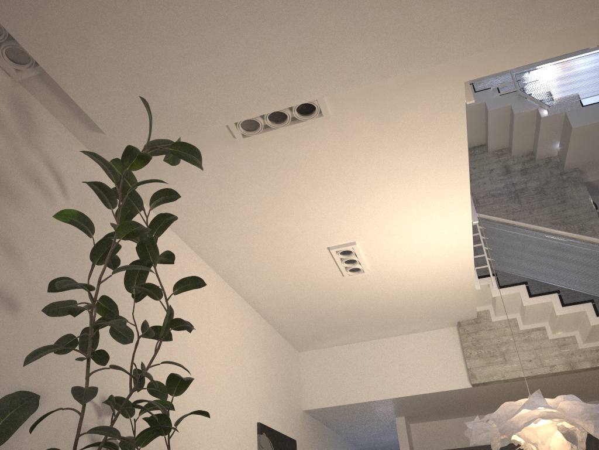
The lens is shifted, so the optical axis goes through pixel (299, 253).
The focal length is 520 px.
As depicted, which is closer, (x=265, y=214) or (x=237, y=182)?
(x=237, y=182)

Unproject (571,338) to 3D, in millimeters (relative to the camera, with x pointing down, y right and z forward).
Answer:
(1031, 3284, 6261)

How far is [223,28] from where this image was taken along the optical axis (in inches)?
104

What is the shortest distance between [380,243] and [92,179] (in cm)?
260

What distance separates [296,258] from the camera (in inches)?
199

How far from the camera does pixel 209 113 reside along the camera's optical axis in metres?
3.15

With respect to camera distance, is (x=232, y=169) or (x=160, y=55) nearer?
(x=160, y=55)

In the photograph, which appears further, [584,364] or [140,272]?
[584,364]

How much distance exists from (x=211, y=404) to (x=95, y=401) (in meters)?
1.56

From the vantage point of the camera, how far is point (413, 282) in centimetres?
568

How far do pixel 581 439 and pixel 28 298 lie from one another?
151 inches

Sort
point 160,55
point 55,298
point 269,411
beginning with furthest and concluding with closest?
point 269,411 → point 55,298 → point 160,55

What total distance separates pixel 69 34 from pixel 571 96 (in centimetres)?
625

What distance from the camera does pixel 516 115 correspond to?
6.91m

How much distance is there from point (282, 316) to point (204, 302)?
5.40 feet

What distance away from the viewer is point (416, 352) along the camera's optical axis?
695 centimetres

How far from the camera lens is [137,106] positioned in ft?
10.1

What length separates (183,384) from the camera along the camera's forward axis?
2.80 metres

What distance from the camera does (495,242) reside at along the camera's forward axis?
20.2 feet

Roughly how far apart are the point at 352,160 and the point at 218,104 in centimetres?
115

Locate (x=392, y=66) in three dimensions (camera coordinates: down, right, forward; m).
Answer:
(-1.05, 0.53, 2.92)

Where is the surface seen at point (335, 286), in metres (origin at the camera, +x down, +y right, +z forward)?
(0.36, 0.39, 5.65)

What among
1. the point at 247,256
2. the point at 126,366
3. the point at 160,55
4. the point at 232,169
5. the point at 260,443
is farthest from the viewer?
the point at 260,443
